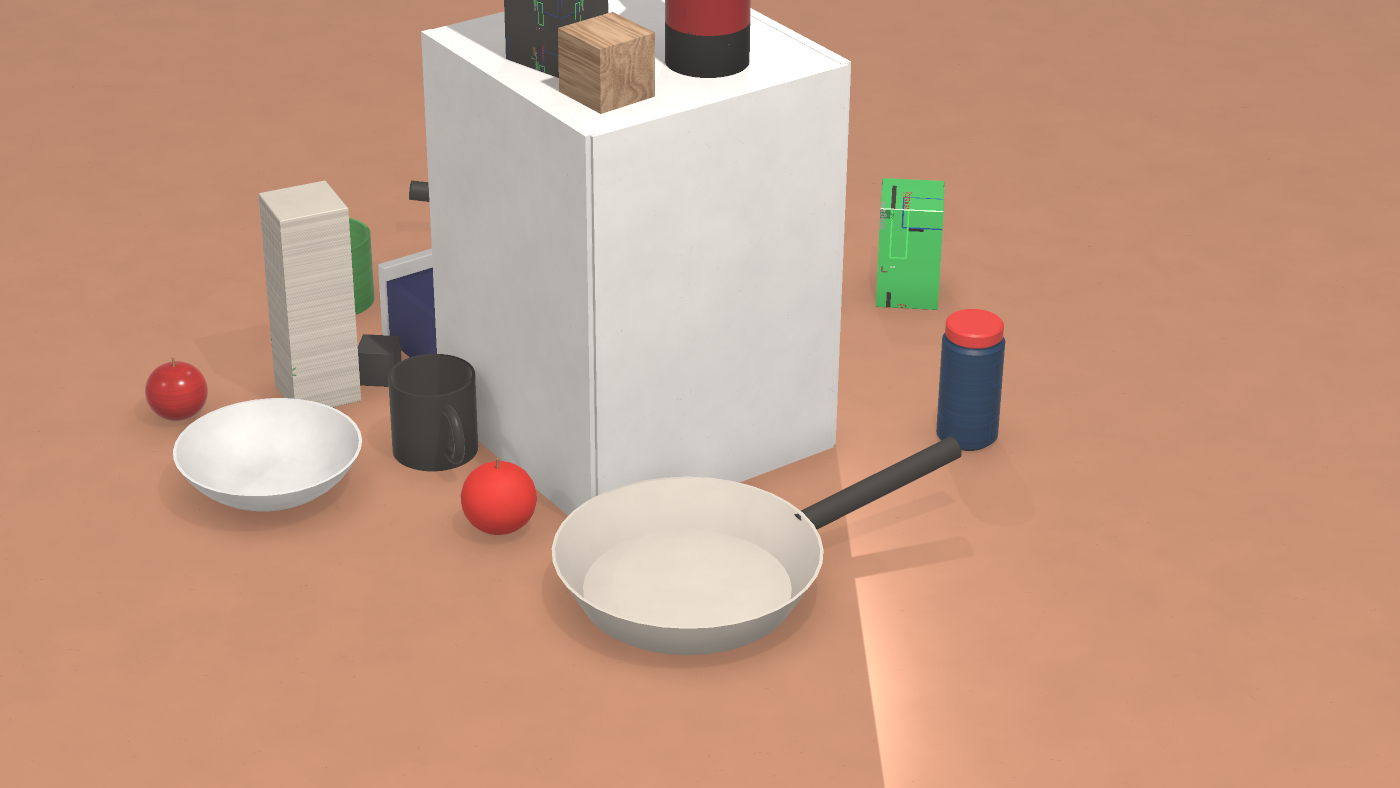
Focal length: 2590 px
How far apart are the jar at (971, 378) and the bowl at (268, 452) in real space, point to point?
68 centimeters
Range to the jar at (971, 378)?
247 centimeters
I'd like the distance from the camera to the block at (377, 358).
260 centimeters
